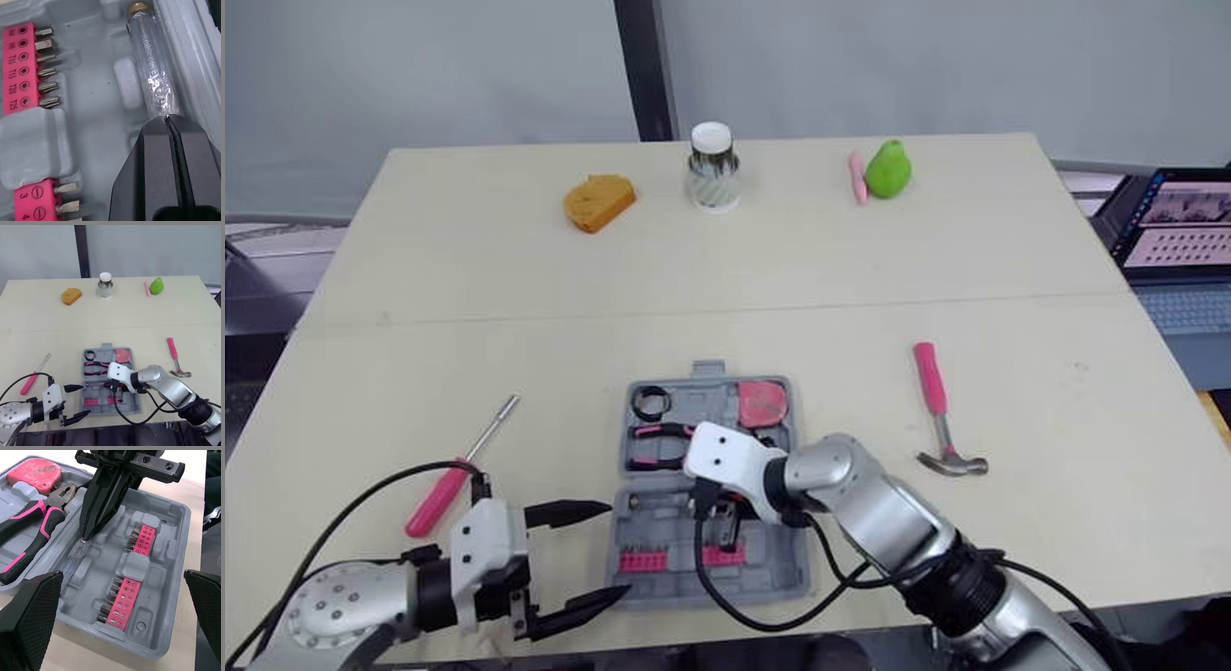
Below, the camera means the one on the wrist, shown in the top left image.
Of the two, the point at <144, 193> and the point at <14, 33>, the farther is the point at <14, 33>.
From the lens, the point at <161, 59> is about 0.12 metres away.
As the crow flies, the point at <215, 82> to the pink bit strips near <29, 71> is 0.08 metres.
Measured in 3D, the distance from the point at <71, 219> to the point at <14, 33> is 0.09 metres.
